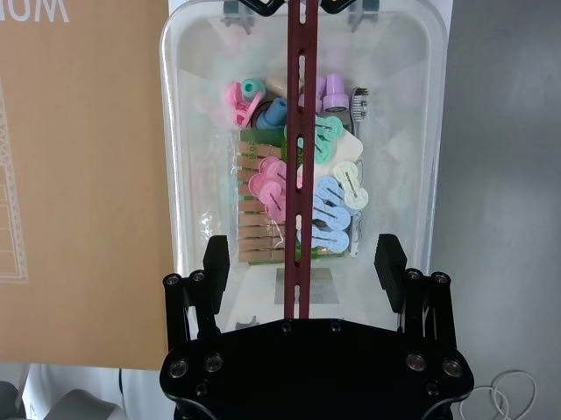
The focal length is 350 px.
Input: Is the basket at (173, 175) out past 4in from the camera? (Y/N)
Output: Y
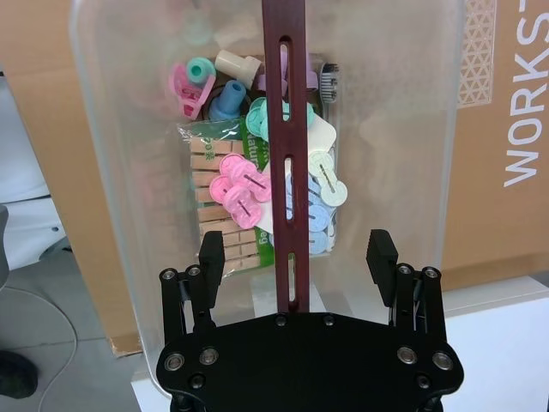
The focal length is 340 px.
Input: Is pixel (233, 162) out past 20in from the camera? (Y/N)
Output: N
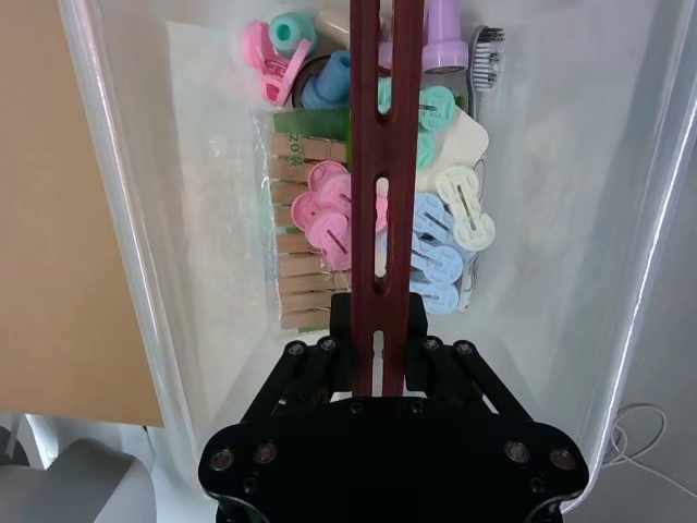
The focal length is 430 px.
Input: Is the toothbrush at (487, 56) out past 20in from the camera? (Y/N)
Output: N
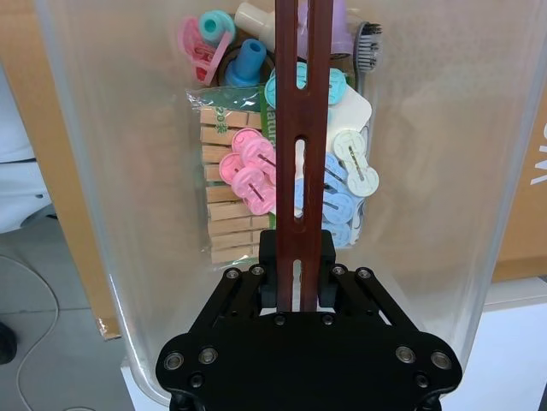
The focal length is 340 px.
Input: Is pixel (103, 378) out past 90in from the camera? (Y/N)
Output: N
